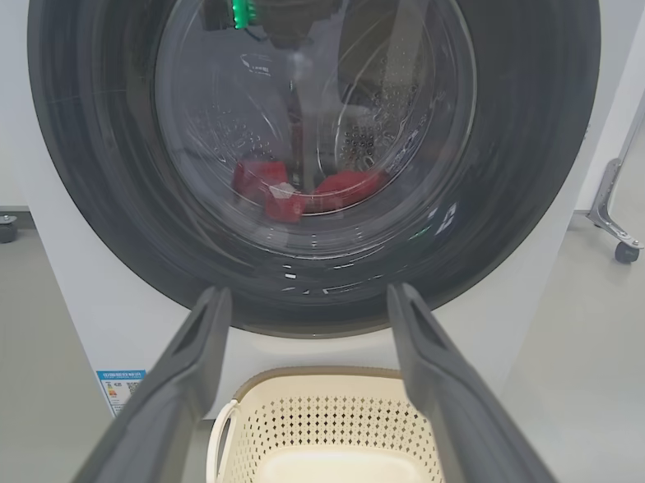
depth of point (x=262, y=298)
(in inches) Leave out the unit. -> 17
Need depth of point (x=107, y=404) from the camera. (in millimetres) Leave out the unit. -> 524
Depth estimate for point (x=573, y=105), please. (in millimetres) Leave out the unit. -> 347
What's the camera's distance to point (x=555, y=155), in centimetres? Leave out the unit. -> 37
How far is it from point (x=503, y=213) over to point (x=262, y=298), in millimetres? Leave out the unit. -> 260
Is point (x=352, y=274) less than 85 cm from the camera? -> yes
